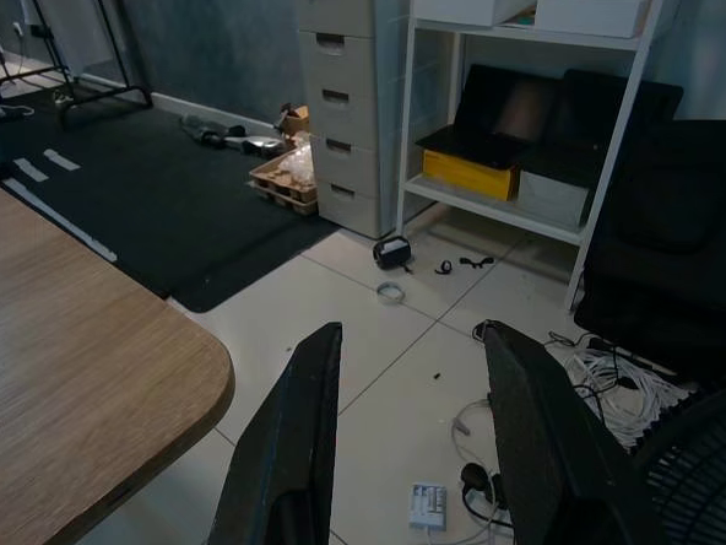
What depth does the camera see the point at (286, 150) at? Measure in feet. Just the number.
Answer: 6.4
Determine the distance from the point at (286, 150) to the point at (221, 397). Measure in feet. Just the number.
Answer: 6.0
Of the point at (404, 181) and the point at (221, 397), is the latter farther from the camera?
Answer: No
